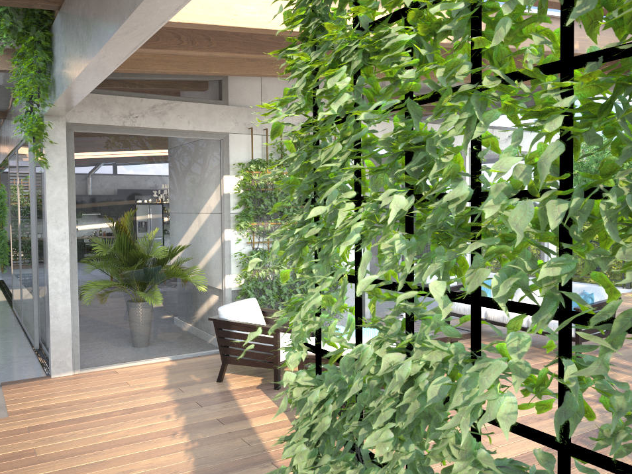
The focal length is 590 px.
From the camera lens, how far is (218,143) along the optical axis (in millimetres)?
7038

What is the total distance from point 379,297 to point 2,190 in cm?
1682

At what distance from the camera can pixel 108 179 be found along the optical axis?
6401 mm

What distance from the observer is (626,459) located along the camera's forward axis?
13.2 ft

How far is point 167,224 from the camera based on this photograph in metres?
6.76

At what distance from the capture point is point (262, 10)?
4.77m

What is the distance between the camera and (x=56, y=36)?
5054 millimetres

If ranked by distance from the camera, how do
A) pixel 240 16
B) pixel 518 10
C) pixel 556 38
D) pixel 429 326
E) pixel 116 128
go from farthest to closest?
pixel 116 128 > pixel 240 16 > pixel 429 326 > pixel 556 38 > pixel 518 10

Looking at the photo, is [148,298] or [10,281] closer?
[148,298]

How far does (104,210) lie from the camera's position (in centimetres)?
639

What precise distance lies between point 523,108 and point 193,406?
4736mm

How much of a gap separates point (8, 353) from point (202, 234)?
2878 mm

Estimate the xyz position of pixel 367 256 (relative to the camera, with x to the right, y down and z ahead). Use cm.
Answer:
(11, 4, 129)

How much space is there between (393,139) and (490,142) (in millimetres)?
265

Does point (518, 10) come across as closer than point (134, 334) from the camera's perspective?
Yes

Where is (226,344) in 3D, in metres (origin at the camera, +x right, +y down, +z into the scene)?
(-0.88, 1.07, 5.84)

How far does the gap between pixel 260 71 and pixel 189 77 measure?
84 cm

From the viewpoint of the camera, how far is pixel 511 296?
1098 millimetres

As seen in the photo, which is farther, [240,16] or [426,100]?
[240,16]

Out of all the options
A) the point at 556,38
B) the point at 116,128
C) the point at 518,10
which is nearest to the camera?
the point at 518,10

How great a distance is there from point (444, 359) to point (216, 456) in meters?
3.30

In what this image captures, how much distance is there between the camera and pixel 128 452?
423 centimetres

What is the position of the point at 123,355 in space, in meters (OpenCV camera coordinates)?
(-2.14, 1.32, 6.56)
